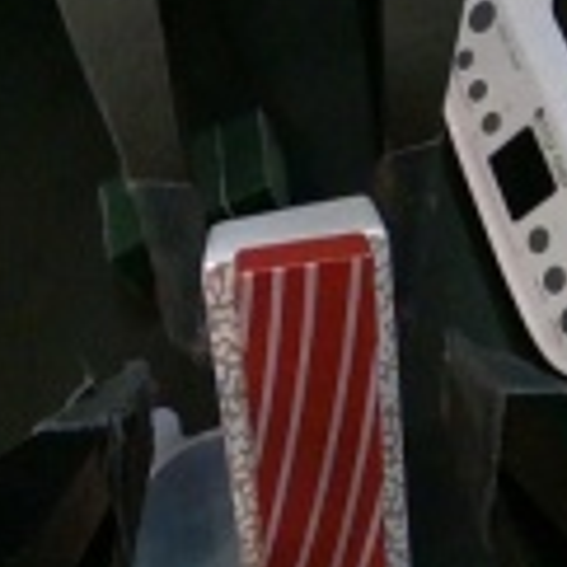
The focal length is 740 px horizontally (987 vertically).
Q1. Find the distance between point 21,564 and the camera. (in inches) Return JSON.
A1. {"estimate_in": 3.2}

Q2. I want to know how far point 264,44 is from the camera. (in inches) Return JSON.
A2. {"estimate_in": 16.5}

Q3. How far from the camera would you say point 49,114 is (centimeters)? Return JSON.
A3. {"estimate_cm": 48.0}

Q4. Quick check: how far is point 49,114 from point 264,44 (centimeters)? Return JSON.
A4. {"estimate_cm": 15.7}

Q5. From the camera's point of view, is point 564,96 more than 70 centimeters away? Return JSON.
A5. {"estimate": false}

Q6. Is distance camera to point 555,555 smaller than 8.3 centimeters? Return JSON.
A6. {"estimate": false}

